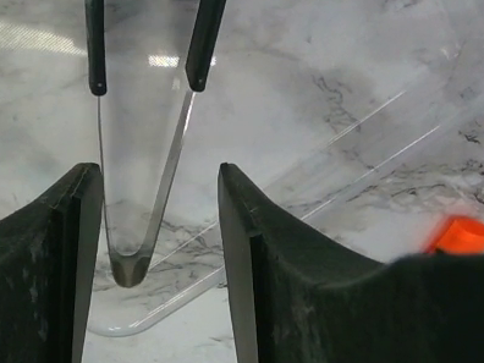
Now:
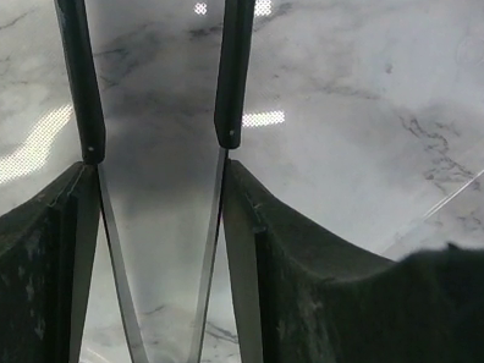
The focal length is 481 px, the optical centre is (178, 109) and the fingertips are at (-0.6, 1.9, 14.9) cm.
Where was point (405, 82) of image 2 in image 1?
[319, 50]
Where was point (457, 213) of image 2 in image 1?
[343, 147]
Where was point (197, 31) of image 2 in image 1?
out of view
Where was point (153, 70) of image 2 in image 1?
[137, 23]
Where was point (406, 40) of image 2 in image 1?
[323, 20]
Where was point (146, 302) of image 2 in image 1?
[113, 196]
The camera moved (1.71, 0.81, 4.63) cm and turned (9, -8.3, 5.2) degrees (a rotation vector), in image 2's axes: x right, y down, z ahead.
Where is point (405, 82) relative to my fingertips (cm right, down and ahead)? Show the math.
Match in image 1: (319, 50)
Lens distortion: small
Corrected for the turn = (319, 50) rotated by (-9, 8.3, -5.2) degrees = (394, 108)
Shift in y = 108 − 82 = 26 px
Pixels from centre = 108 − 109 = -1 px
Depth = (focal length × move down − pixels from centre × move ahead) / shift = (481 × 0.81 − (-1) × 4.63) / 26 = (389.61 − (-4.63)) / 26 = 394.24 / 26 = 15.2 cm
Right of the camera = (x − centre x) × depth / focal length = (405 − 178) × 15.2 / 481 = 7.2 cm
Down from the camera = (y − centre y) × depth / focal length = (82 − 109) × 15.2 / 481 = -0.9 cm
Offset = (right, down, depth) − fingertips = (7.2, -0.9, 15.2) − (-0.6, 1.9, 14.9) = (7.8, -2.8, 0.3) cm
Between the fingers? no
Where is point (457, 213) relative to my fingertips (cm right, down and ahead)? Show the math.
Match in image 1: (343, 147)
Lens distortion: too large to triangulate
Depth by eye ≈ 16.8 cm
Right of the camera ≈ 9.9 cm
Down from the camera ≈ 3.7 cm
Offset = (right, down, depth) − fingertips = (9.9, 3.7, 16.8) − (-0.6, 1.9, 14.9) = (10.5, 1.8, 1.9) cm
Between the fingers? no
